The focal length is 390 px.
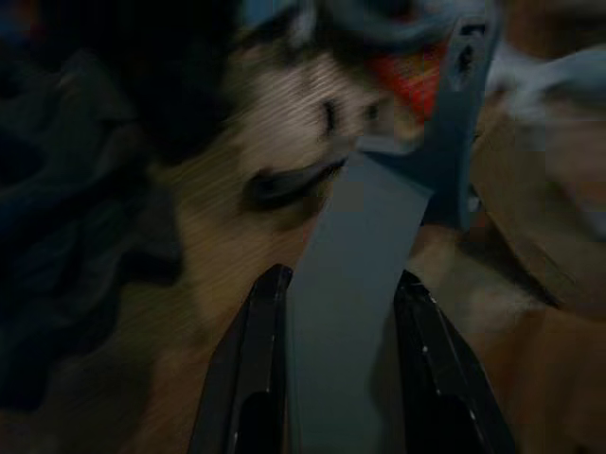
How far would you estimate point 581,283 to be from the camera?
0.487 feet

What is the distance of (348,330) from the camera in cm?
8.6

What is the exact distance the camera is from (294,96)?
0.617 ft

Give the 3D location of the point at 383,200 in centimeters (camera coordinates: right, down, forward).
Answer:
(2.0, -0.6, 10.1)

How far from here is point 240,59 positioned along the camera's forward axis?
19.4 centimetres

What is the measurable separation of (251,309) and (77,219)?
0.275ft

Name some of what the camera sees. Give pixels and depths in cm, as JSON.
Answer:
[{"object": "grey plastic strip", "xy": [356, 284], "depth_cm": 9.1}]

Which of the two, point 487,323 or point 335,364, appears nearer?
point 335,364

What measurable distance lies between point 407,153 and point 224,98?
111 mm

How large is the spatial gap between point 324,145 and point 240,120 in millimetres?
42

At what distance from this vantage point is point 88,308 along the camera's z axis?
0.13m

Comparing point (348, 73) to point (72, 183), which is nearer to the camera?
point (72, 183)

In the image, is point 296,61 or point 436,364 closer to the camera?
point 436,364

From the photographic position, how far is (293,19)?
0.651 feet

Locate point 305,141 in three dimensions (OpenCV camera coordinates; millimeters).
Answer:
(-1, -38, 180)

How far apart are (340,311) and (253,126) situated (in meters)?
0.12

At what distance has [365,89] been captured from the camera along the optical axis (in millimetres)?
189

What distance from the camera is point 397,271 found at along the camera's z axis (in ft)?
0.30
